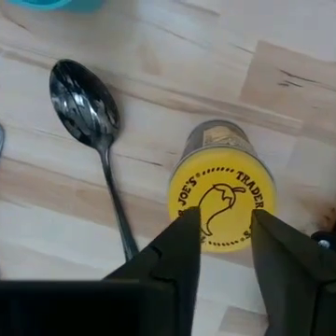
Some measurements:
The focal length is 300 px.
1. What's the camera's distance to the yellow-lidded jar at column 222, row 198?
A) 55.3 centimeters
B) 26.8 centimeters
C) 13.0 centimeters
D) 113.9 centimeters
C
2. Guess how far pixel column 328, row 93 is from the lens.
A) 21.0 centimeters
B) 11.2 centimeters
A
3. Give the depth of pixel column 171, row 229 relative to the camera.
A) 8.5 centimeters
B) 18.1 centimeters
A
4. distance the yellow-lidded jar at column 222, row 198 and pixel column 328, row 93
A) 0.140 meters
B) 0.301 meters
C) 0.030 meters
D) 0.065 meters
A
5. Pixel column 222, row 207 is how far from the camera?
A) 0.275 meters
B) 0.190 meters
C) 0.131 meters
C
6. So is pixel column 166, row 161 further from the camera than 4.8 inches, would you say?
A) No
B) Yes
B
